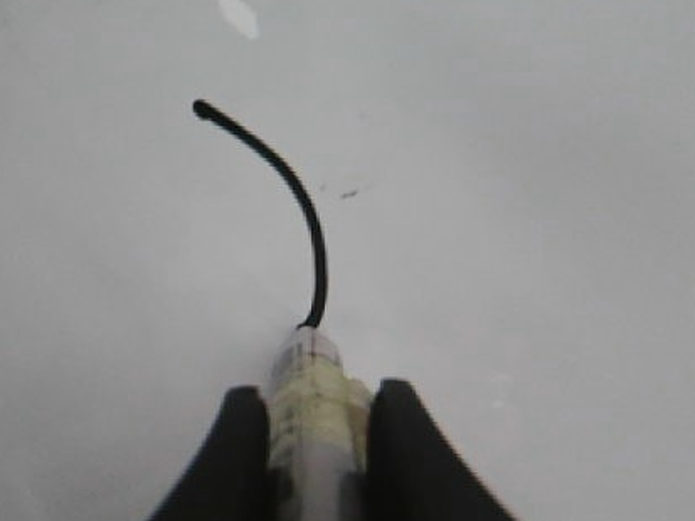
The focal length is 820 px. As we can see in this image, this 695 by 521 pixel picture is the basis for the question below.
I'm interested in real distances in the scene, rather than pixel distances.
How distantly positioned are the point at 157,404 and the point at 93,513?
3.4 centimetres

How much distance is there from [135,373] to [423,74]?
106 millimetres

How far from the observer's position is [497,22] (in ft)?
0.68

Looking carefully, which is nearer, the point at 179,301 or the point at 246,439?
the point at 246,439

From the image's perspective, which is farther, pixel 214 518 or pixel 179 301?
pixel 179 301

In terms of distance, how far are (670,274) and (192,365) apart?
0.381 ft

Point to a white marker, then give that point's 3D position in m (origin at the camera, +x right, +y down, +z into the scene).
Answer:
[312, 426], at (-0.004, 0.019, 0.095)

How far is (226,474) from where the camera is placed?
0.09 meters

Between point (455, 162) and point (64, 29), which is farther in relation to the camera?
point (64, 29)

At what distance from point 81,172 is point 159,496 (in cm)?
8.7

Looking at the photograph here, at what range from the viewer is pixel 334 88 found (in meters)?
0.21

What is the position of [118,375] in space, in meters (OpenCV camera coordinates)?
(-0.059, 0.030, 0.212)

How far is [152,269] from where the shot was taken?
212mm

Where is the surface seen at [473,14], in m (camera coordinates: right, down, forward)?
(0.032, -0.063, 0.209)

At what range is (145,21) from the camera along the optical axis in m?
0.22

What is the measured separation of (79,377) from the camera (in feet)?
0.71

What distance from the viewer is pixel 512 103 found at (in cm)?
20.4

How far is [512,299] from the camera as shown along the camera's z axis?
0.20 metres
